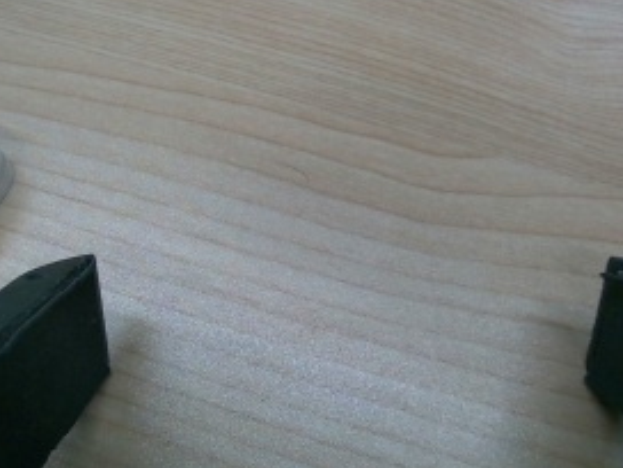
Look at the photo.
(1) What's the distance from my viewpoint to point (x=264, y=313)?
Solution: approx. 0.100 metres
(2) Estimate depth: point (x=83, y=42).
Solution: approx. 0.133 metres
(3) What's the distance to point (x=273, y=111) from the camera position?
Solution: approx. 0.123 metres
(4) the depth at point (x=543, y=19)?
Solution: approx. 0.138 metres
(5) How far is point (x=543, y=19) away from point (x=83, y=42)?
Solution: approx. 0.126 metres
